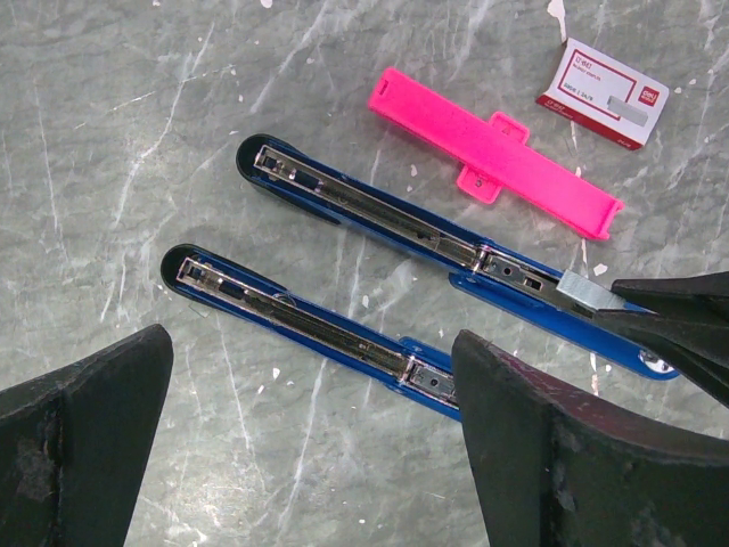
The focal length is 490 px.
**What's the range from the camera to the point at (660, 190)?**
0.313 m from the camera.

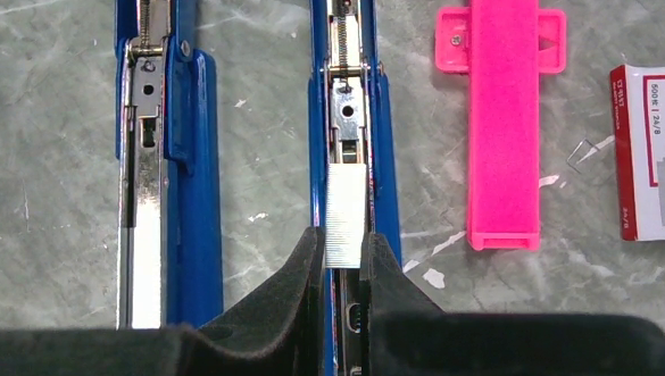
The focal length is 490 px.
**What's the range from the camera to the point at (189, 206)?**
0.192 m from the camera.

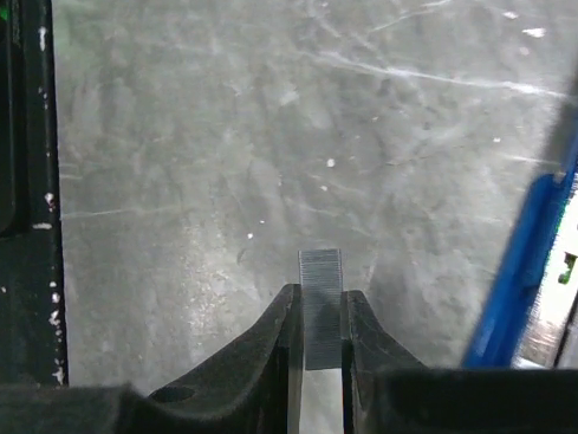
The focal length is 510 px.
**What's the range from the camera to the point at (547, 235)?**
0.170 m from the camera.

